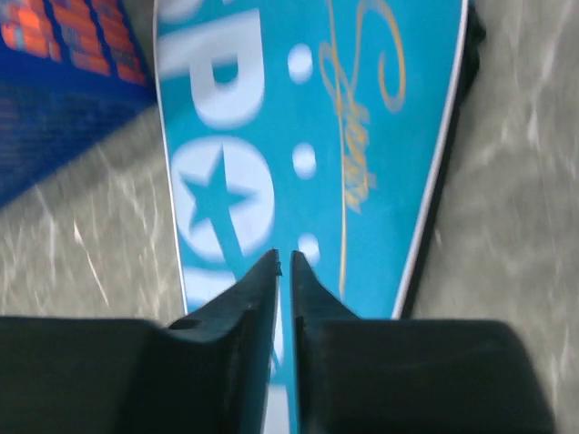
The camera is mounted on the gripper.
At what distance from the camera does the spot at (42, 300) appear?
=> 0.430 meters
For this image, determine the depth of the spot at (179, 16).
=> 0.277 meters
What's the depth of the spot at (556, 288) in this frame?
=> 0.231 meters
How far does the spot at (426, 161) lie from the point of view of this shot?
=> 0.220 meters
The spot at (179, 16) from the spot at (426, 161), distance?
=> 0.216 meters
